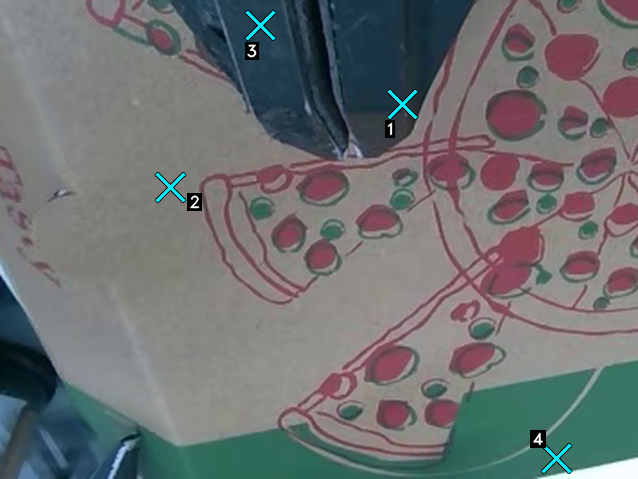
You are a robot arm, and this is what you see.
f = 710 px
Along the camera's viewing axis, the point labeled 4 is 0.192 m out.
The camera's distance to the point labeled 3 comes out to 0.066 m.
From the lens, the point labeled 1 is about 0.074 m away.
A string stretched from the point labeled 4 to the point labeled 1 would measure 0.151 m.
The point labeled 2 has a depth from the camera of 0.129 m.
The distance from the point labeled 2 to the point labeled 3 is 0.066 m.
